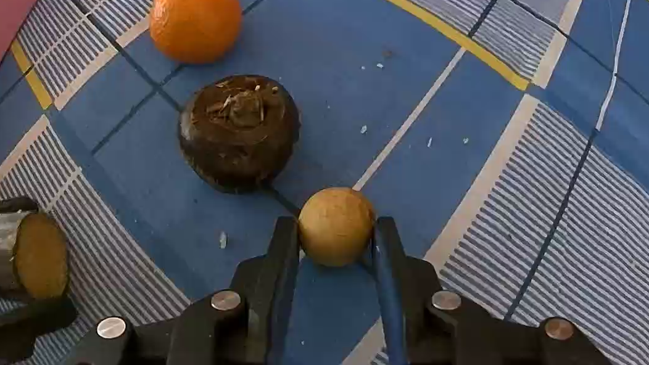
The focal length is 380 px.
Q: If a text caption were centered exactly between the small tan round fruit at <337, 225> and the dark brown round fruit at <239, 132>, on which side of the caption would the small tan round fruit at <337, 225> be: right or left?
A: right
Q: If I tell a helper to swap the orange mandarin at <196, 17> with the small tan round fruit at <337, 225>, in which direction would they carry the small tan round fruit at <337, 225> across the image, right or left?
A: left
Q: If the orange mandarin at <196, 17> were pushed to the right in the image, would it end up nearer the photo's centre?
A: yes
